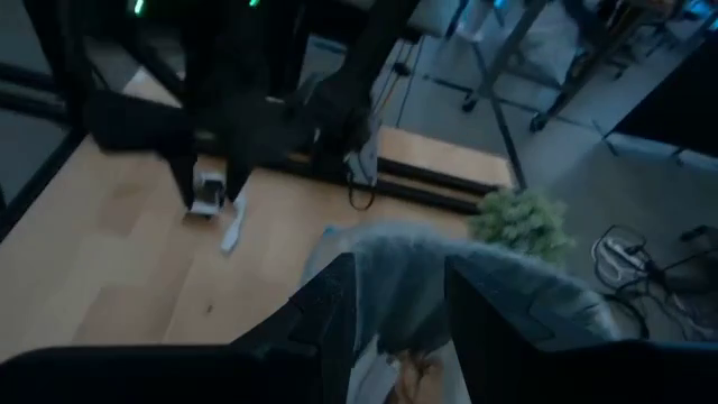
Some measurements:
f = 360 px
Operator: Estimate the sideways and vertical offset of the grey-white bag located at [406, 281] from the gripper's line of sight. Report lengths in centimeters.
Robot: right 1.3, down 7.4
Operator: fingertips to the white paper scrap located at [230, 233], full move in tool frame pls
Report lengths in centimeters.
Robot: left 21.0, down 16.4, forward 35.6
